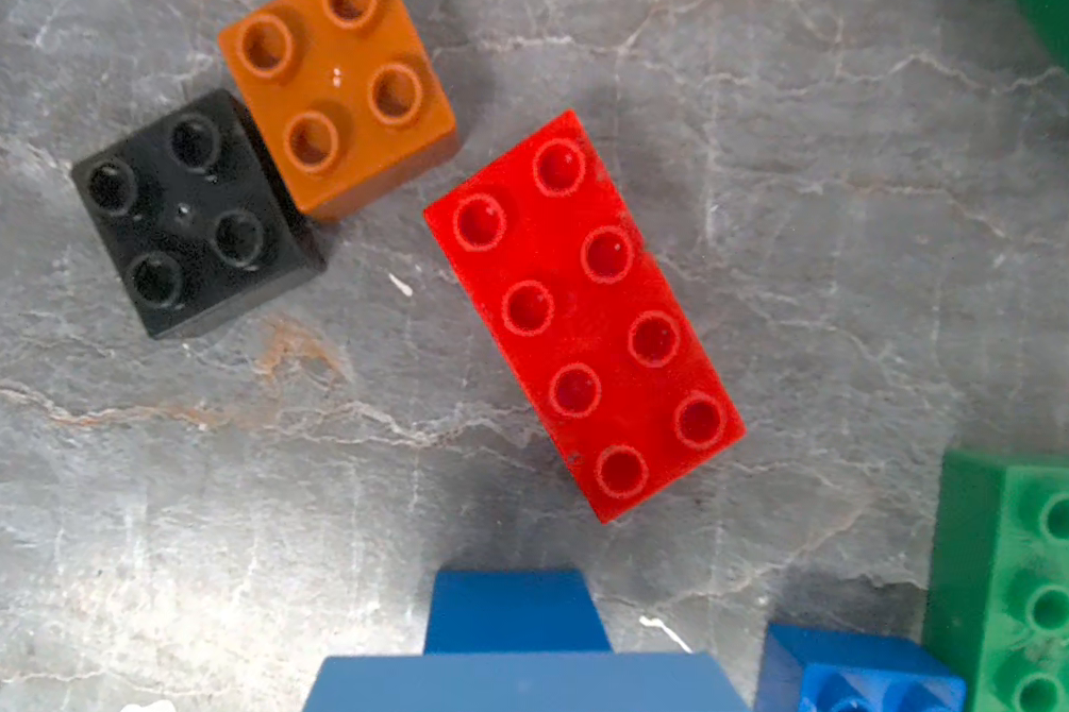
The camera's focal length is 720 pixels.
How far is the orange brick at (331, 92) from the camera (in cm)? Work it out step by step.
Physical size ≈ 3.1 cm
Edges: (259, 129), (422, 47)
Apparent size = √((422 - 259)² + (129 - 47)²) = 182 px
Depth = focal length · physical size / apparent size = 720 · 3.1 / 182 = 12.3 cm
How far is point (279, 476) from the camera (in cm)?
15.3
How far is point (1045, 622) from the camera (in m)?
0.135
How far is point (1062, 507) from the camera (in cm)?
13.2
